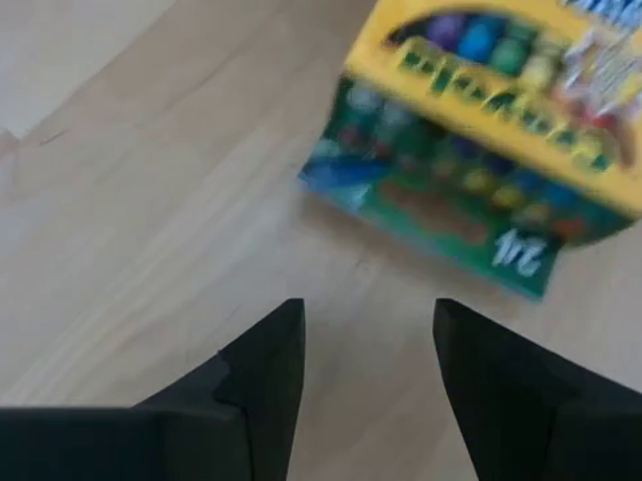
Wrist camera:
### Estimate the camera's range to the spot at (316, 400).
Around 11.2 centimetres

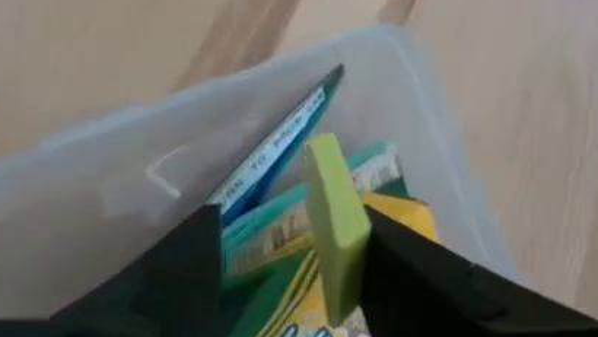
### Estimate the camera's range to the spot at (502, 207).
Around 22.6 centimetres

